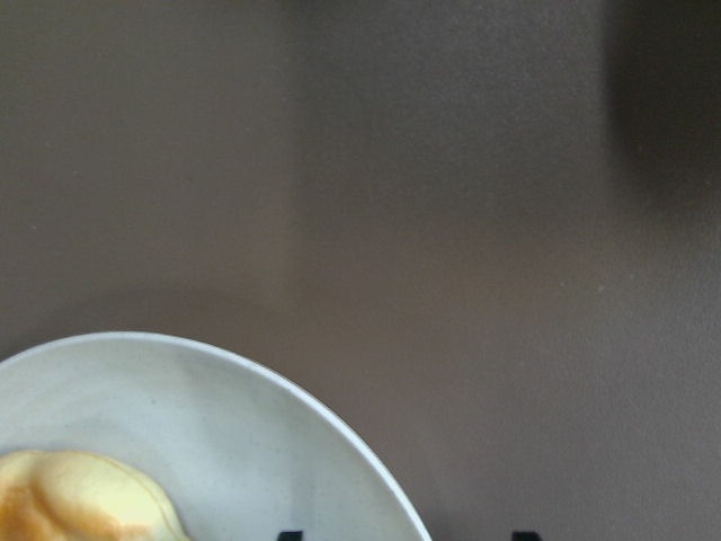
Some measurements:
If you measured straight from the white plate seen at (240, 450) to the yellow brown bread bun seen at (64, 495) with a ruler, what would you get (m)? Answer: 0.056
